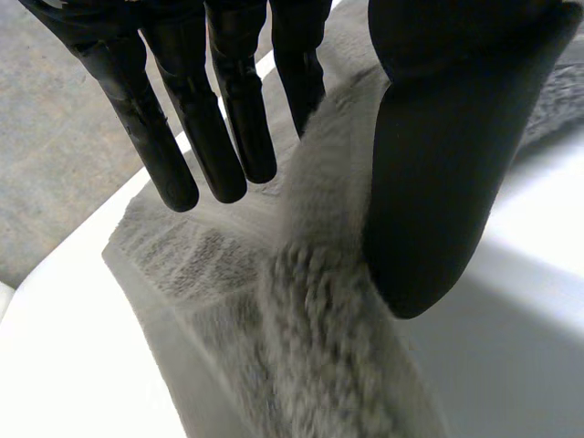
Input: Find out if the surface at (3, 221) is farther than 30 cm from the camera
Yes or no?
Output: yes
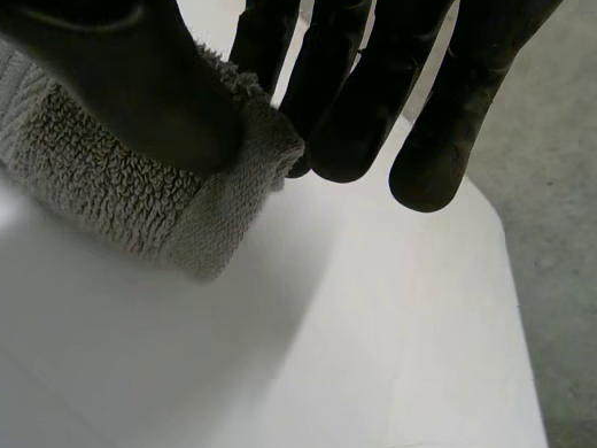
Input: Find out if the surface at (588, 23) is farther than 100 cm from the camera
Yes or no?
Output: no
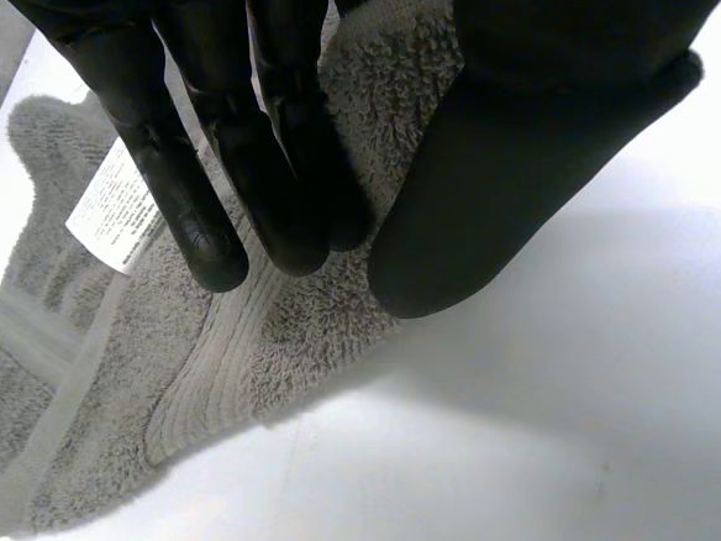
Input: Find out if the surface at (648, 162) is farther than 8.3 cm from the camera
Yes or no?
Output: yes
